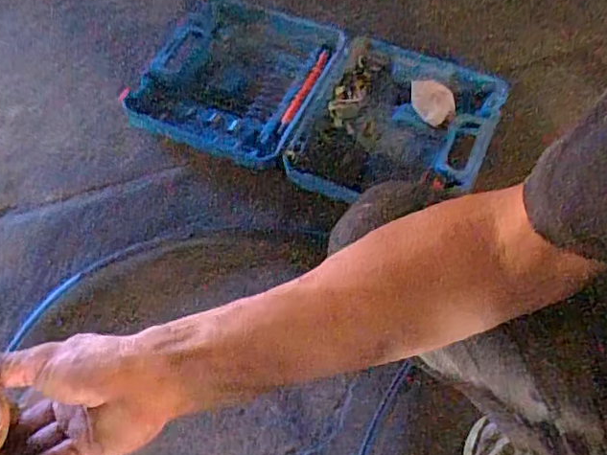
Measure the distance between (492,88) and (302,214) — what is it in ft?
1.138

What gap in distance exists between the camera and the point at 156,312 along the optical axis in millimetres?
730

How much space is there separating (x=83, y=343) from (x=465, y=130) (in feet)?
2.063

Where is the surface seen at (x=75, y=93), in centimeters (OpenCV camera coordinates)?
(-34.7, -20.3, 86.7)

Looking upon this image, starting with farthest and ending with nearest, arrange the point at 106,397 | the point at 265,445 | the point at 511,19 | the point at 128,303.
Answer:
the point at 511,19 > the point at 128,303 > the point at 265,445 > the point at 106,397

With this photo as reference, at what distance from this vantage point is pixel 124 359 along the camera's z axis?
33.3cm

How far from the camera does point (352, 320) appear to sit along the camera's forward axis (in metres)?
0.341

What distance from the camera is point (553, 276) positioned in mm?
332

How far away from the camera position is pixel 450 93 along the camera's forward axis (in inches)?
32.41

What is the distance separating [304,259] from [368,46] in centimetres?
35.8

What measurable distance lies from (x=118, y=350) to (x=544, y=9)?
1.027m

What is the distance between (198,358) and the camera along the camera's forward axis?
0.338 meters

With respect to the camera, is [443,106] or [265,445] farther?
[443,106]

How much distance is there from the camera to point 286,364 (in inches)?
13.54

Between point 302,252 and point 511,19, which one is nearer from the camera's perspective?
point 302,252

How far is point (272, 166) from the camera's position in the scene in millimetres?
753

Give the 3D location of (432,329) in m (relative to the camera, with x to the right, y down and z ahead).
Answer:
(0.077, 0.061, 0.346)

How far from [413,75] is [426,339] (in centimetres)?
61.9

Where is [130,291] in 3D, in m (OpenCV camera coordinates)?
(-0.220, 0.082, 0.718)

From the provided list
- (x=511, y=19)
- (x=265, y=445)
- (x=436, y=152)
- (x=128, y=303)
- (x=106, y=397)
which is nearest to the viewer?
(x=106, y=397)

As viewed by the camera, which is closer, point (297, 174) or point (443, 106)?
point (297, 174)

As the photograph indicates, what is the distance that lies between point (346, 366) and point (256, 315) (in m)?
0.064

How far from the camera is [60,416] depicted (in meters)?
0.373
